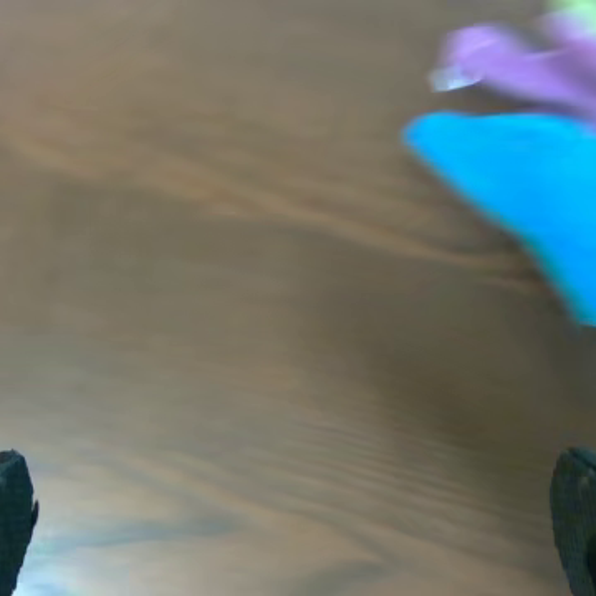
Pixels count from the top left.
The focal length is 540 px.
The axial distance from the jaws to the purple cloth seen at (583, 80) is 33 cm.
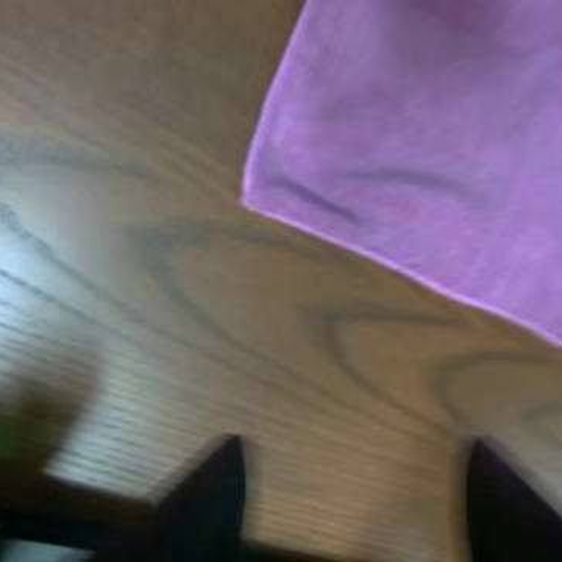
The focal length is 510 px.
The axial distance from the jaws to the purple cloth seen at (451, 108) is 25 cm.
